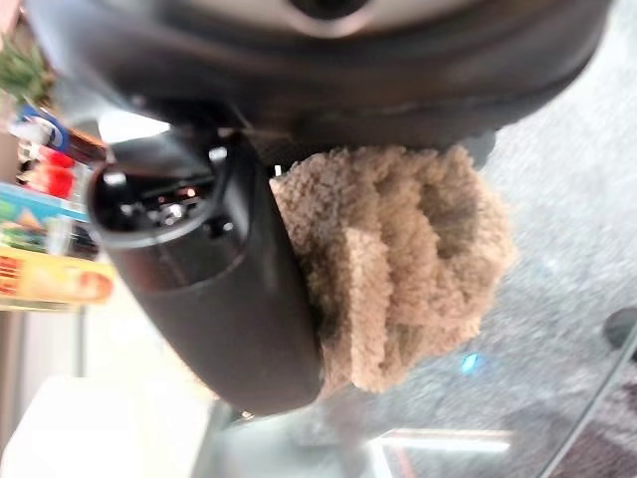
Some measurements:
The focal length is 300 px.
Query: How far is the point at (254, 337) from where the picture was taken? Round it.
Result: Around 7cm.
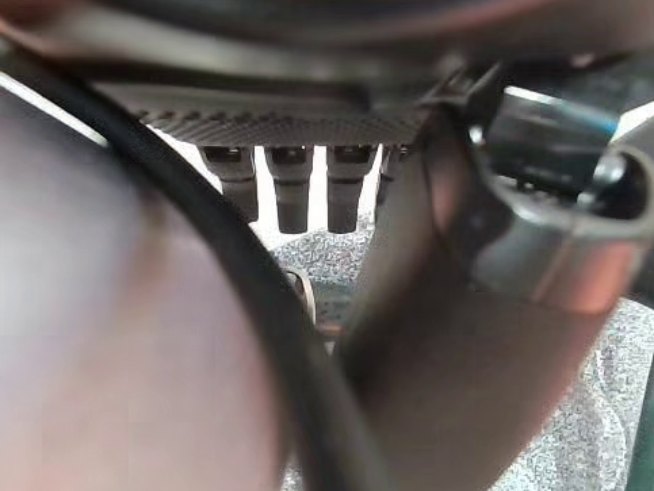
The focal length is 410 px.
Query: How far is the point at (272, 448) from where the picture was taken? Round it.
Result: Around 8cm.
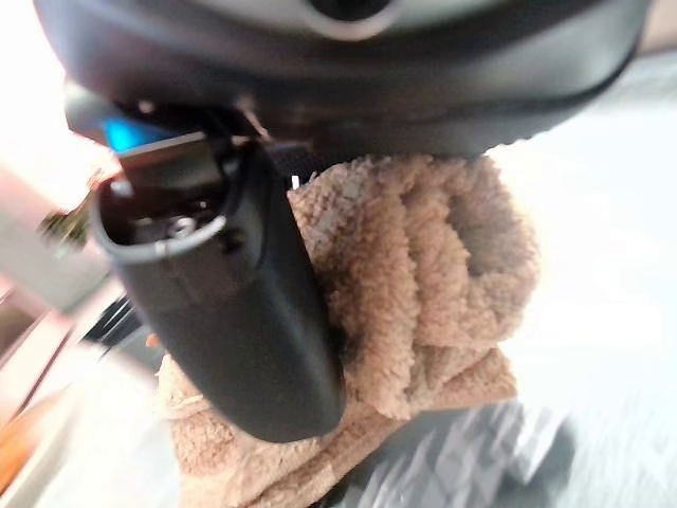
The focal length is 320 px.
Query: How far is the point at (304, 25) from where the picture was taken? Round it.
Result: Around 5cm.
